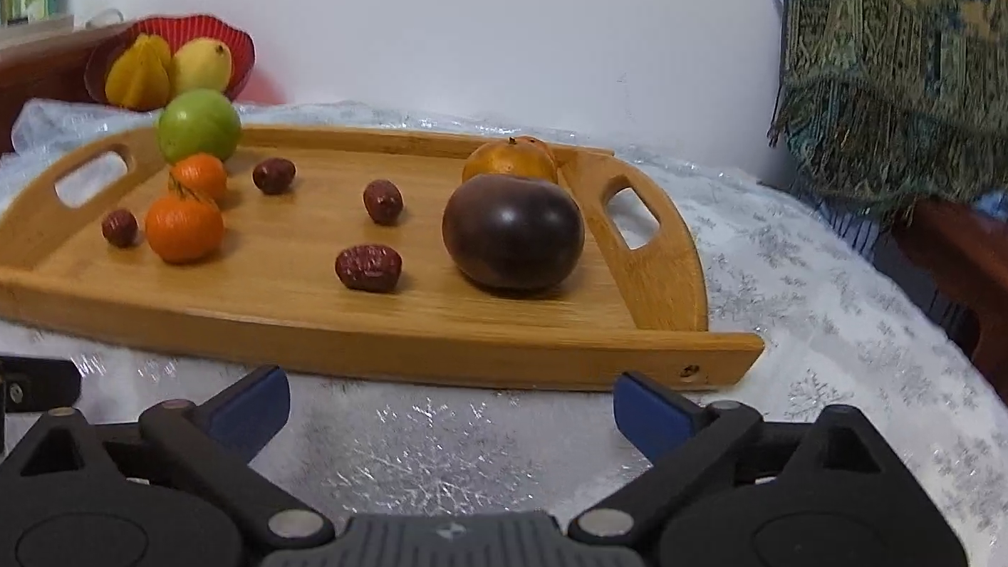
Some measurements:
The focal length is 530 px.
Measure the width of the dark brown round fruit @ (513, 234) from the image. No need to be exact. About 6 centimetres
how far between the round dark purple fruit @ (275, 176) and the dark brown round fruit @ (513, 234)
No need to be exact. About 17 centimetres
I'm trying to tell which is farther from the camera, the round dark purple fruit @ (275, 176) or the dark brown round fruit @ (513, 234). The round dark purple fruit
